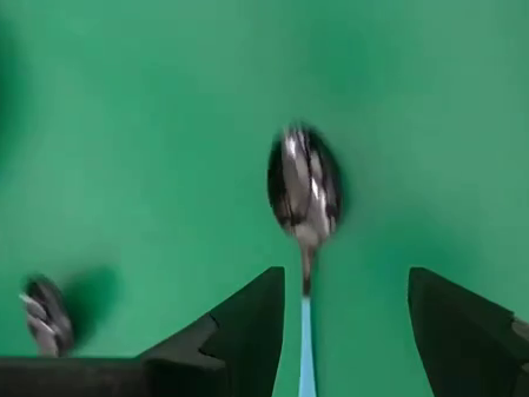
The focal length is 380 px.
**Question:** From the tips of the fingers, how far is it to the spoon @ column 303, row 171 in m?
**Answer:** 0.092 meters

